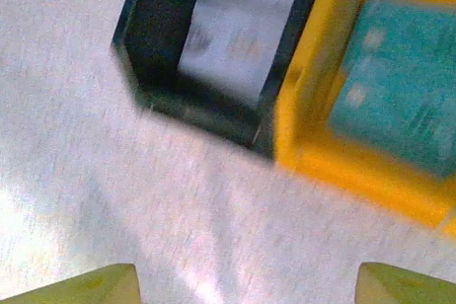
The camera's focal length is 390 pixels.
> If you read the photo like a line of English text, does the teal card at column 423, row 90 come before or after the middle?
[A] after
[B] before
[A]
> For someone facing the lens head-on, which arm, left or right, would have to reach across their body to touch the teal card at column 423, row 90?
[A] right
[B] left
[A]
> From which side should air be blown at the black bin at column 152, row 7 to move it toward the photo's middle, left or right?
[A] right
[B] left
[B]
